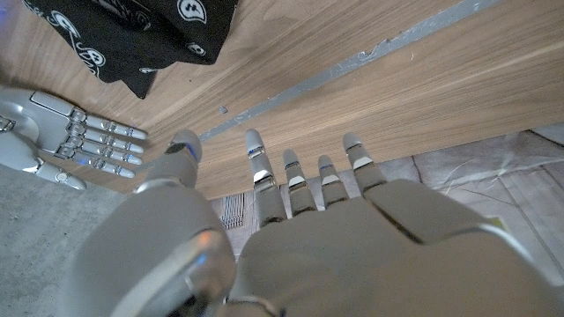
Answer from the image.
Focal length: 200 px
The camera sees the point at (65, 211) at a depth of 60.3 cm.
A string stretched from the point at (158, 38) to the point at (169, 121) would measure 24.3 cm.
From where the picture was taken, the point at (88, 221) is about 64.3 cm away.
